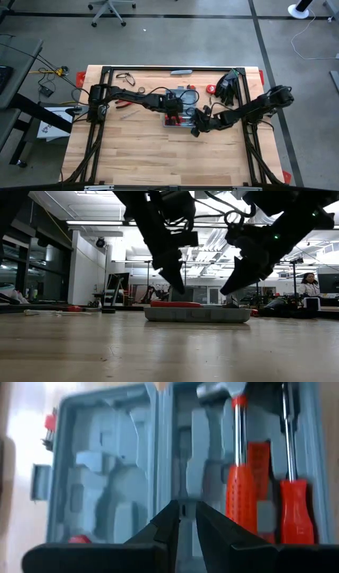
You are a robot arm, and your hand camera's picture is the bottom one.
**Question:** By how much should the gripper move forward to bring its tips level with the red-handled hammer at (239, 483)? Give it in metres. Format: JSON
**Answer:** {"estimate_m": 0.028}

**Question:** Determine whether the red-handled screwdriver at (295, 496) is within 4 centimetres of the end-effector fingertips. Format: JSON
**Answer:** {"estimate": false}

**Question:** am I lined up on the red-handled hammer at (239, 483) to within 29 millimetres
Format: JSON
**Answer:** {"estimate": false}

